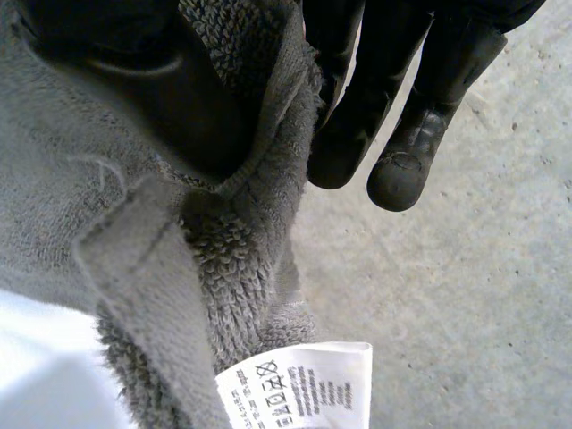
Query: From where this photo was taken, how far away is pixel <380, 328> (inches)?
Result: 27.1 inches.
Query: how far is it pixel <352, 187> to pixel <529, 416>
Measure in inches.
Result: 20.3 inches.
Query: Give me the range from the camera to pixel <467, 380>. Measure in inches.
Result: 25.5 inches.
Query: Which is closer: pixel <517, 216>, pixel <422, 389>?
Result: Pixel <517, 216>.
Query: I need to know: is pixel <335, 222> over 10 inches from the camera?
Result: Yes.
Query: How far from the camera would you say pixel <529, 416> is (inches)?
Result: 24.5 inches.
